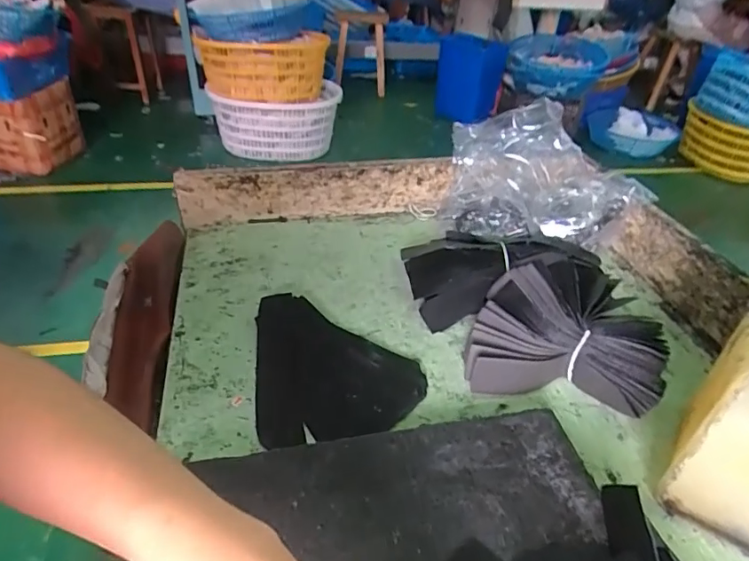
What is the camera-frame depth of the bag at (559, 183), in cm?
64.6
